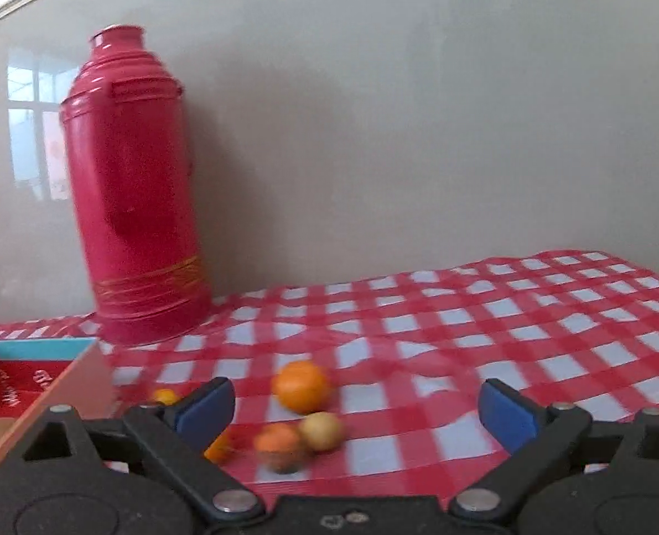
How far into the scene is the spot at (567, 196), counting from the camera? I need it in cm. About 54.9 cm.
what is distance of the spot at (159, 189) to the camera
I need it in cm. 40.7 cm from the camera.
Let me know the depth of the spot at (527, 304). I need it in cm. The spot at (527, 304) sits about 40.5 cm away.
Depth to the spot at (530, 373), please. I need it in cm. It's 28.6 cm away.
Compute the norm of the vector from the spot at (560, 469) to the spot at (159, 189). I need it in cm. About 42.9 cm.
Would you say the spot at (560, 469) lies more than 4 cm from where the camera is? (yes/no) yes
